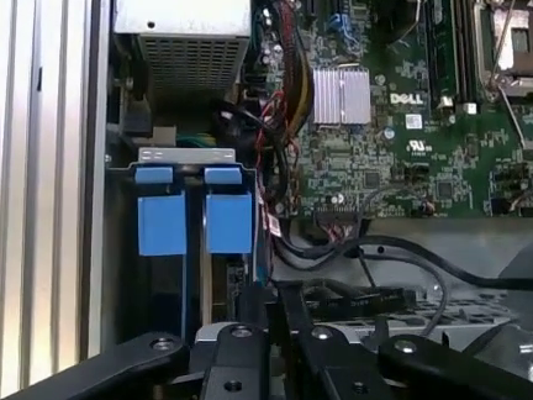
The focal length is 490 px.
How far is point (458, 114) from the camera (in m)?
0.382
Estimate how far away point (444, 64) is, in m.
0.367
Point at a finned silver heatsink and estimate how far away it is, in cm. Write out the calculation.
Location: (343, 93)
Endpoints: (342, 68), (342, 124)
Size in the image = 124 − 68 = 56 px
Real size ≈ 4.3 cm
Depth = focal length × real size / size in the image = 490 × 4.3 / 56 = 37.6 cm
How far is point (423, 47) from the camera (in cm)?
38.6
